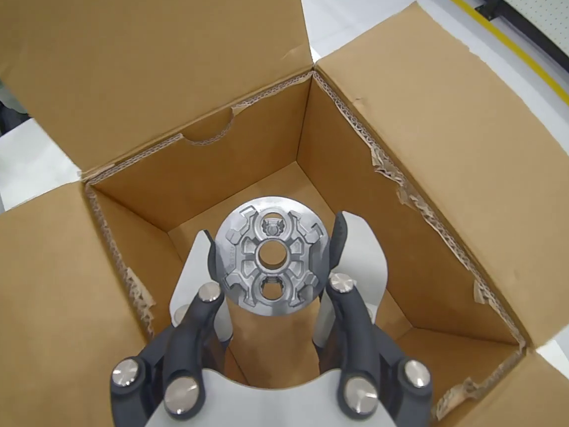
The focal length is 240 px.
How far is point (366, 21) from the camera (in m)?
1.298
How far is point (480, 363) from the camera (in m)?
0.188
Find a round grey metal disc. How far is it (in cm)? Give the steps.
Location: (243, 257)
Endpoints: (270, 196), (275, 315)
Size in pixels = √((275 - 270)² + (315 - 196)²) = 119 px
Physical size ≈ 5.8 cm
Distance from the camera = focal length × physical size / size in pixels = 240 × 5.8 / 119 = 11.7 cm
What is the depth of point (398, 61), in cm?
22.1
